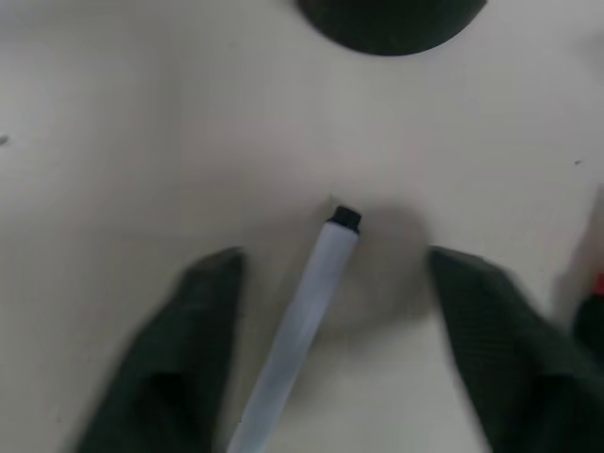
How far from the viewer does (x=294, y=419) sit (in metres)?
0.10

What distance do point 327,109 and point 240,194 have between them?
3.5 centimetres

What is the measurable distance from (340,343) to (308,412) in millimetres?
19

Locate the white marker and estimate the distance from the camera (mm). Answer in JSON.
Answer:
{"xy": [299, 316], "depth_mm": 97}

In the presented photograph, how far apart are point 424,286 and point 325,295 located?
0.03m

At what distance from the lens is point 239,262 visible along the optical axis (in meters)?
0.10

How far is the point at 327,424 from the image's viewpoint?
0.309 feet

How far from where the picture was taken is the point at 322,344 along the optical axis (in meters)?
0.10

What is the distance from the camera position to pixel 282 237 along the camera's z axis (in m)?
0.10

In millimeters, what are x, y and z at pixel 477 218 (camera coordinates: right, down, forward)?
(48, -3, 103)

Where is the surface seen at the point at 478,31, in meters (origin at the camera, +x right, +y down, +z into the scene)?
(0.051, -0.058, 0.109)

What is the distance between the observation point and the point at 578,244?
0.340 ft

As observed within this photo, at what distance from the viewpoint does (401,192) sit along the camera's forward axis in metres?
0.10

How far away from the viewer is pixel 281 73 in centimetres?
10.6
